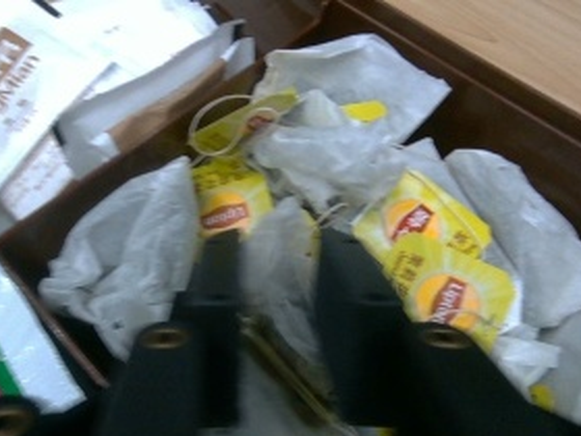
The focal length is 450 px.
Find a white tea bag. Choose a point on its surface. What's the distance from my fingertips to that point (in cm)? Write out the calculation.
Where the fingertips would meet: pixel (269, 275), depth: about 11.2 cm
White tea bag: pixel (565, 275), depth: about 11.6 cm
Ahead = object depth - fingertip depth = 11.6 - 11.2 = 0.4 cm
Right of the fingertips: about 7.7 cm
Down from the fingertips: about 0.0 cm
Straight-line distance = sqrt(ahead^2 + right^2 + down^2) = sqrt(0.4^2 + 7.7^2 + 0.0^2) = 7.7 cm
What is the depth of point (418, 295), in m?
0.120
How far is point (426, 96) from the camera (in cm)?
12.6
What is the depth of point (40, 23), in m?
0.156
